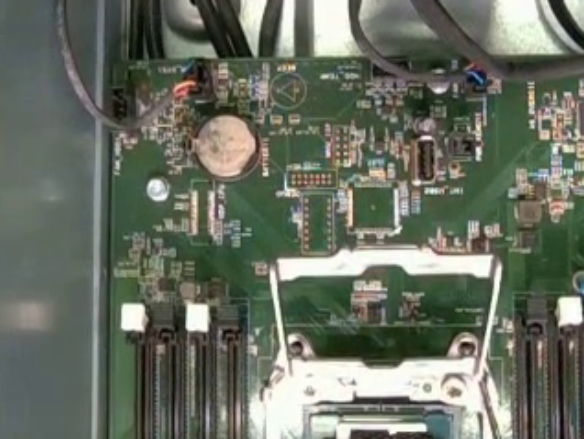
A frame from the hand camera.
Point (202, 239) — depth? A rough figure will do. about 247 mm
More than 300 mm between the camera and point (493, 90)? nope
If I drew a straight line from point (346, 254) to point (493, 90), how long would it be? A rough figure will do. about 73 mm
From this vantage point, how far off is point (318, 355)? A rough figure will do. about 243 mm
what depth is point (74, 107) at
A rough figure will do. about 224 mm
